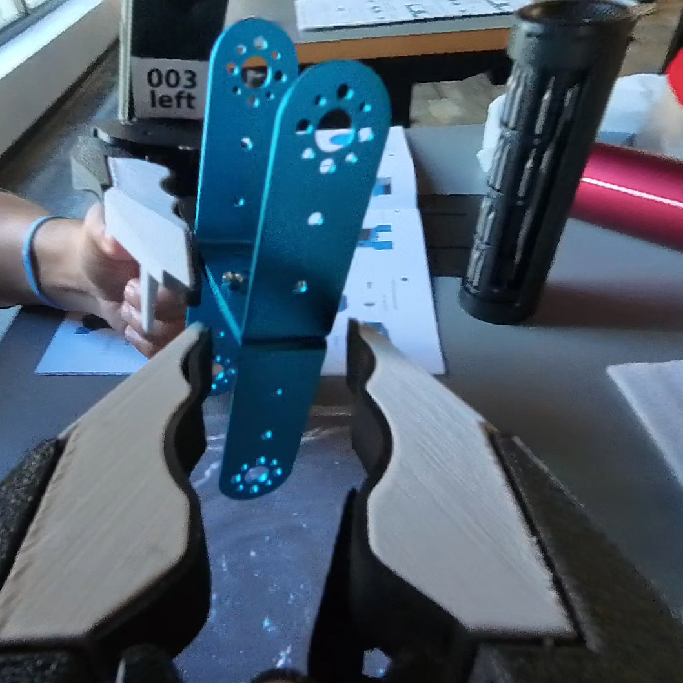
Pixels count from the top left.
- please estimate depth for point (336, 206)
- Around 0.12 m.
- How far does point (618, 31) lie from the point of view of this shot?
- Around 0.27 m.
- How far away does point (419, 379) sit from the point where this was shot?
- Around 0.11 m.
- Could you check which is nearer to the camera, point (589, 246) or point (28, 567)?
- Point (28, 567).
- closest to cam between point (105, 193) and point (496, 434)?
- Point (496, 434).
